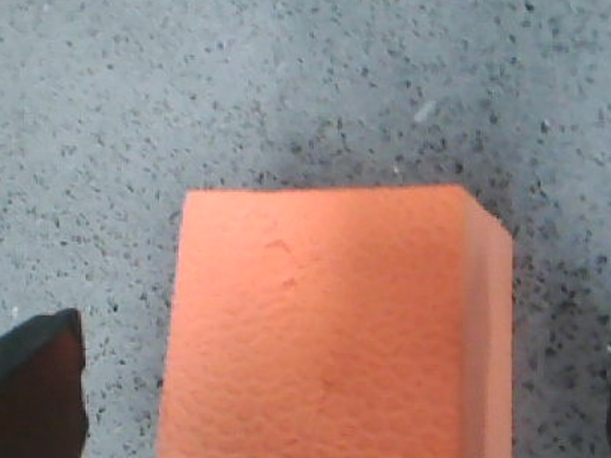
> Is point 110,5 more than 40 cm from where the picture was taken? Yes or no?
No.
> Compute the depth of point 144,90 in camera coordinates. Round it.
Around 23 cm.
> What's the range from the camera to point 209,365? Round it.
Around 14 cm.
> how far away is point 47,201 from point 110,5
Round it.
Around 7 cm.
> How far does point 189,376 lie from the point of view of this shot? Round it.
Around 14 cm.
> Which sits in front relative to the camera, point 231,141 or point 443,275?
Point 443,275.
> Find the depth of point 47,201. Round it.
Around 24 cm.
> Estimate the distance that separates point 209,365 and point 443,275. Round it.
Around 5 cm.
